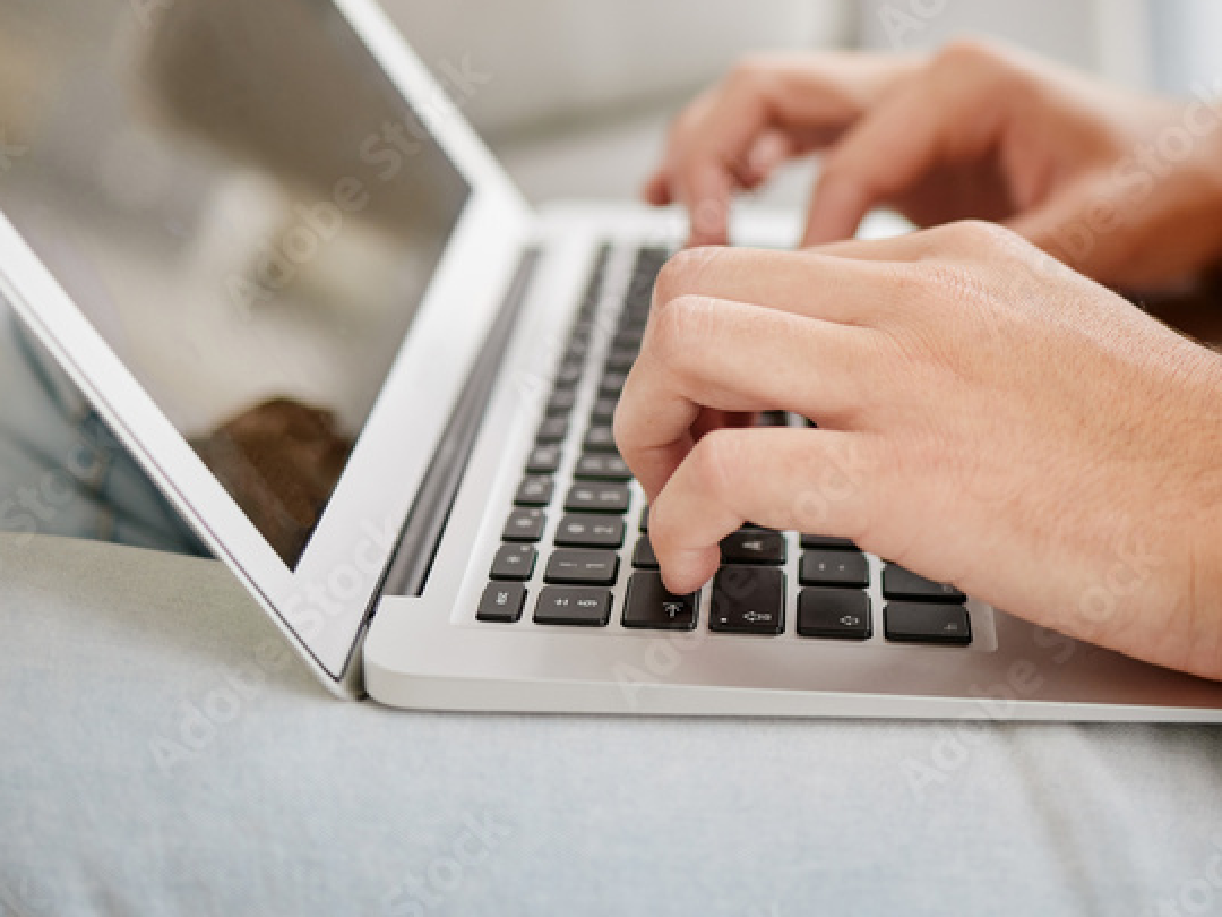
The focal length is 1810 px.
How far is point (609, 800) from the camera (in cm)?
41.4
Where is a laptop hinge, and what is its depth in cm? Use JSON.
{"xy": [455, 447], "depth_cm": 55.9}
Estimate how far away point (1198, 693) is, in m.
0.435
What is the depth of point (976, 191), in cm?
72.0
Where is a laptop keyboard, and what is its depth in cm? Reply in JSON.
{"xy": [612, 533], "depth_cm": 48.6}
